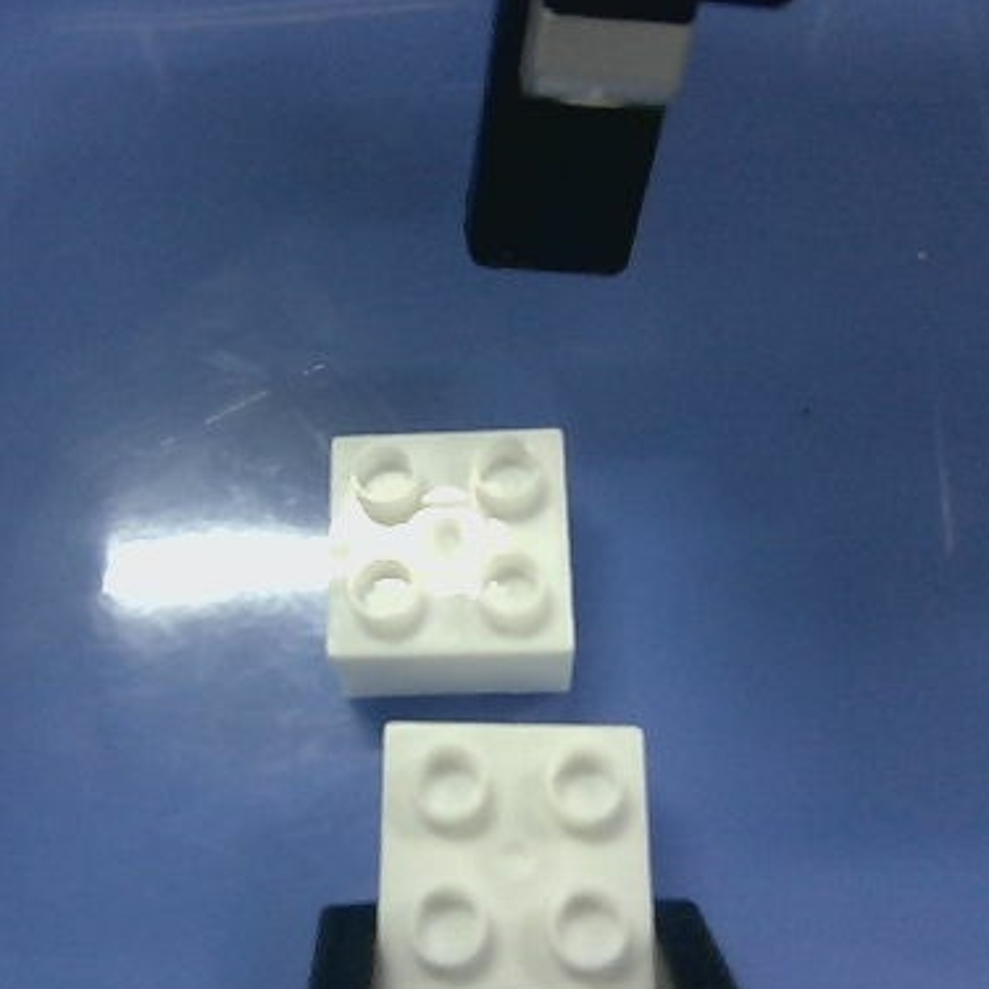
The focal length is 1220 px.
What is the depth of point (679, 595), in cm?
17.4
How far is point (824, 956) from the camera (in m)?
0.153
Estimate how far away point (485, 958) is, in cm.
13.8
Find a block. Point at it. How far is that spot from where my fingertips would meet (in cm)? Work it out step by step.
Where the fingertips would meet: pixel (509, 982), depth: about 16.0 cm
Block: pixel (514, 882), depth: about 14.0 cm
Ahead = object depth - fingertip depth = 14.0 - 16.0 = -2.0 cm
Right of the fingertips: about -0.1 cm
Down from the fingertips: about -1.9 cm
Distance = sqrt(ahead^2 + right^2 + down^2) = sqrt((-2.0)^2 + (-0.1)^2 + (-1.9)^2) = 2.8 cm
